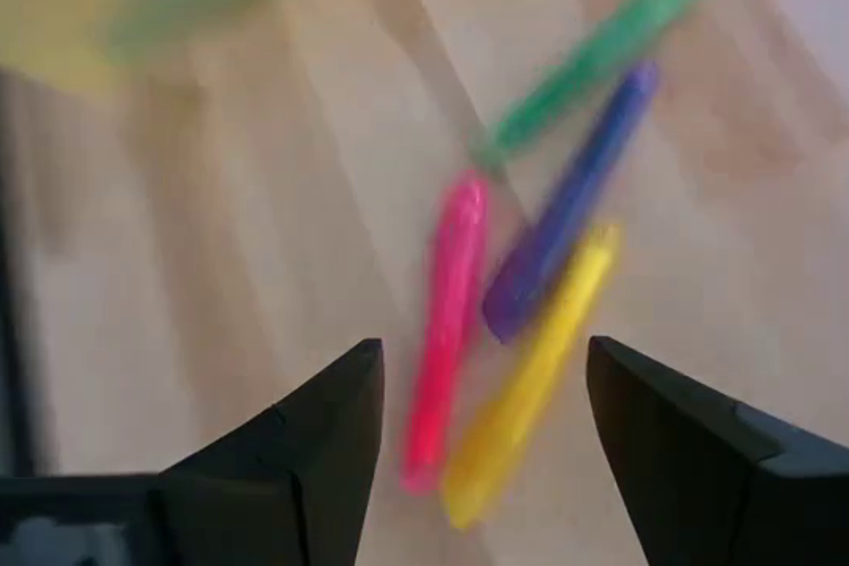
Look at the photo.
Printing this photo line by line beginning at the top, would the pink marker located at (455,287) start printing earlier than the yellow marker located at (490,454)?
yes
Calling sorted(objects, key=lambda o: o.y) on pixel coordinates with y pointing down, which is last, the yellow marker located at (490,454) or the pink marker located at (455,287)?
the yellow marker
